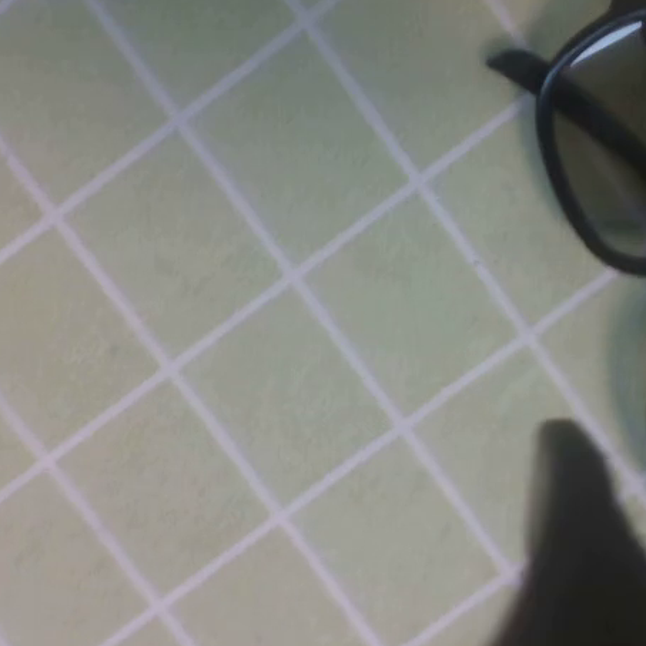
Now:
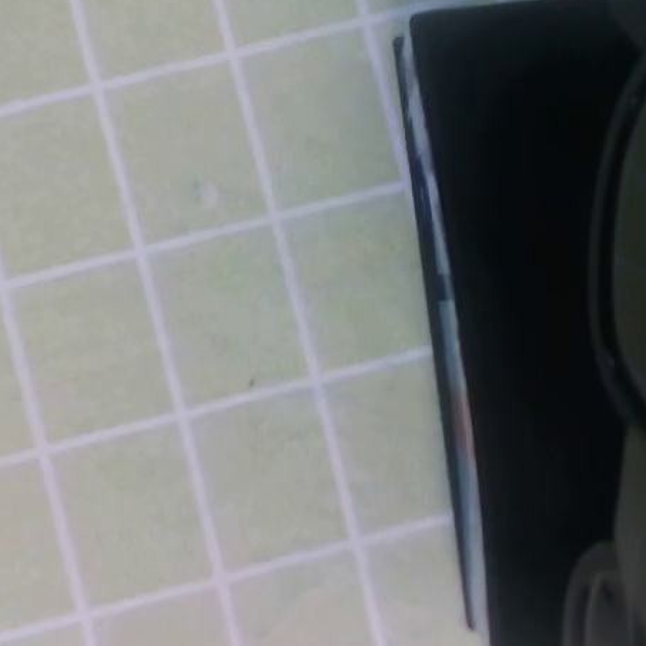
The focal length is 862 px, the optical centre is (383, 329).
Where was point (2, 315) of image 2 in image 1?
out of view
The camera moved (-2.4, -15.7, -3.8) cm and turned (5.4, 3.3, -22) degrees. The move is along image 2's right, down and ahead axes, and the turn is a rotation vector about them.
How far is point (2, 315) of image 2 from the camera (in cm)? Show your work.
Match in image 1: out of view, so can't triangulate
Estimated depth ≈ 25.4 cm
